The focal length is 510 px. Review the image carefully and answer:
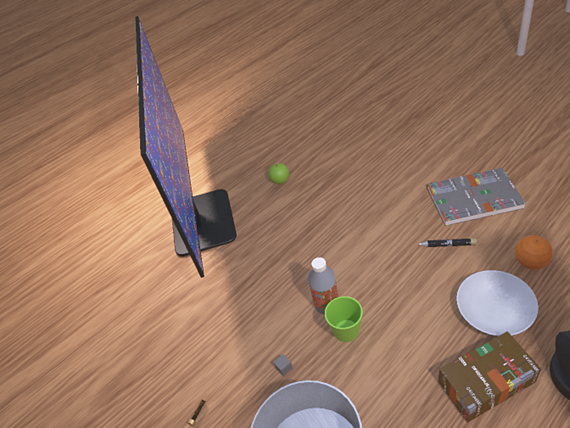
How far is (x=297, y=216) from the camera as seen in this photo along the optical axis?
141.3cm

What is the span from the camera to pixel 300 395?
98.5 centimetres

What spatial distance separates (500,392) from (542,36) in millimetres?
1463

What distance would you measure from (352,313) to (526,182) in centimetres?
63.6

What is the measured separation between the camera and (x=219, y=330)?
47.27 inches

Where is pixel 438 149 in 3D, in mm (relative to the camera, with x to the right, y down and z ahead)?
(463, -193, 1501)

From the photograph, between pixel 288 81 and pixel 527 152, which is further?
pixel 288 81

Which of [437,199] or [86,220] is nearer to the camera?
[437,199]

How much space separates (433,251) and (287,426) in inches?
21.41

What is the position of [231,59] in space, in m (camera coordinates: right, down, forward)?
(-0.215, -0.631, 2.091)

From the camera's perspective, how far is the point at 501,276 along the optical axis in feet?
3.70

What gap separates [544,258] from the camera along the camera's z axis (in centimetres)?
110.8

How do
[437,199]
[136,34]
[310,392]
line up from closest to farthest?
[310,392] → [136,34] → [437,199]

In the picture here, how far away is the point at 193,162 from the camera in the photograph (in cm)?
165.9

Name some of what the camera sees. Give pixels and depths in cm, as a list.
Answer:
- box (488, 375): 94.9 cm
- bowl (497, 302): 111.2 cm
- book (475, 196): 132.3 cm
- marker (449, 243): 123.6 cm

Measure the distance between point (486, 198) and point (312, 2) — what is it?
145.0 centimetres

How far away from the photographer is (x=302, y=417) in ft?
3.34

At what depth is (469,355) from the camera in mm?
983
